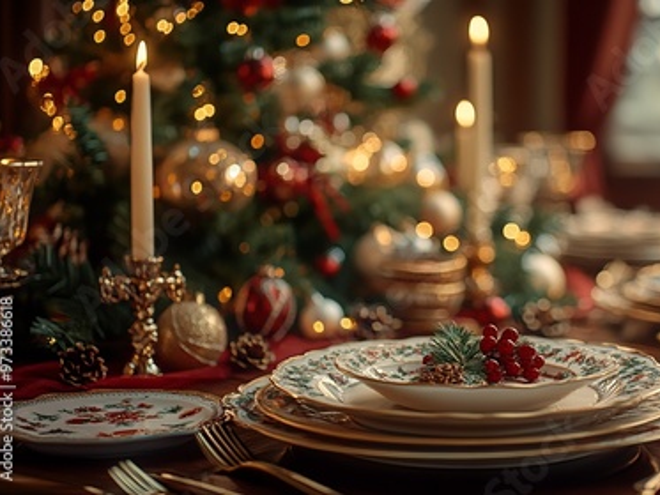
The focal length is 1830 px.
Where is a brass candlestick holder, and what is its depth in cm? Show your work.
Pixel: (142, 303)
Edge pixels: (142, 260), (142, 373)
Apparent span = 373 − 260 = 113 px
Actual span ≈ 9.3 cm
Depth = focal length × actual span / apparent span = 1830 × 9.3 / 113 = 150.6 cm
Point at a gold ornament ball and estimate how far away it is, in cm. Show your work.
Pixel: (207, 174)
Edge pixels: (156, 172), (255, 177)
Apparent span = √((255 − 156)² + (177 − 172)²) = 99 px
Actual span ≈ 9.2 cm
Depth = focal length × actual span / apparent span = 1830 × 9.2 / 99 = 170.1 cm
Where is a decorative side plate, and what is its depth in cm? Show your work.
Pixel: (471, 398)
Edge pixels: (337, 366), (609, 373)
Apparent span = √((609 − 337)² + (373 − 366)²) = 272 px
Actual span ≈ 18.9 cm
Depth = focal length × actual span / apparent span = 1830 × 18.9 / 272 = 127.2 cm
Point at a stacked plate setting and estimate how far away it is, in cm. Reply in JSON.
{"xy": [471, 430], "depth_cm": 118.5}
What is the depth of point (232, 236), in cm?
179.4
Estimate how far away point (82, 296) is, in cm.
161.3
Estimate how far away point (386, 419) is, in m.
1.191
